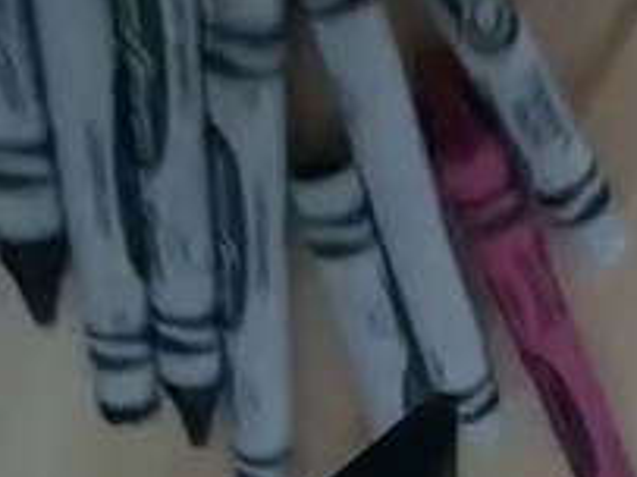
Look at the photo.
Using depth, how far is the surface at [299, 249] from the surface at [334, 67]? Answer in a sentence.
The Euclidean distance from the surface at [299, 249] to the surface at [334, 67] measures 27 millimeters.
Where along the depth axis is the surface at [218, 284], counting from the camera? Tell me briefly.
The scene depth at the surface at [218, 284] is 129 millimeters.
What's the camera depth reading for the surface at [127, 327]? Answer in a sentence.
Seen from the camera, the surface at [127, 327] lies at a depth of 130 millimeters.
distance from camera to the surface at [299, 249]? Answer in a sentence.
From the viewpoint of this photo, the surface at [299, 249] is 131 millimeters away.
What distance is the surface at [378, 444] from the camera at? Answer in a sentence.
The distance from the camera to the surface at [378, 444] comes out to 93 millimeters.
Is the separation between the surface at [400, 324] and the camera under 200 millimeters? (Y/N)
Y
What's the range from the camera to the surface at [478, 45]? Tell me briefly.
The scene depth at the surface at [478, 45] is 113 millimeters.
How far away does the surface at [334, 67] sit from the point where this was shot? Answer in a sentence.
The photo places the surface at [334, 67] at a depth of 114 millimeters.
